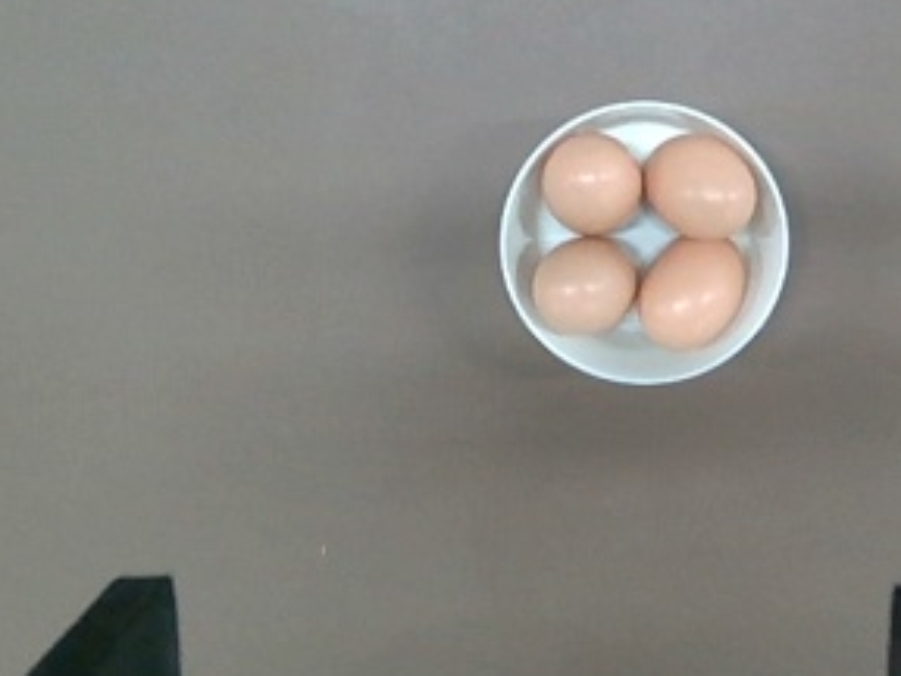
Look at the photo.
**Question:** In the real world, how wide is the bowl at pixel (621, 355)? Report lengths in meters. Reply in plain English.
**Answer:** Width-wise, the bowl at pixel (621, 355) comes in at 0.120 m.

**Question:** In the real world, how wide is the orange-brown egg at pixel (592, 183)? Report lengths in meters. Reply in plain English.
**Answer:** Width-wise, the orange-brown egg at pixel (592, 183) comes in at 0.041 m.

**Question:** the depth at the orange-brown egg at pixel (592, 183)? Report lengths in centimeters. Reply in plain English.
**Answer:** In camera coordinates, the orange-brown egg at pixel (592, 183) has a depth of 49.5 cm.

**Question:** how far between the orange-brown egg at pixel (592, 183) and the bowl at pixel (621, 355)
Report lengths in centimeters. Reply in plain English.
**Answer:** The segment joining the orange-brown egg at pixel (592, 183) and the bowl at pixel (621, 355) has a length of 7.8 cm.

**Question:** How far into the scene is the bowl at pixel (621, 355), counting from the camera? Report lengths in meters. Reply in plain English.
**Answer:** The distance from the camera to the bowl at pixel (621, 355) is 0.518 m.

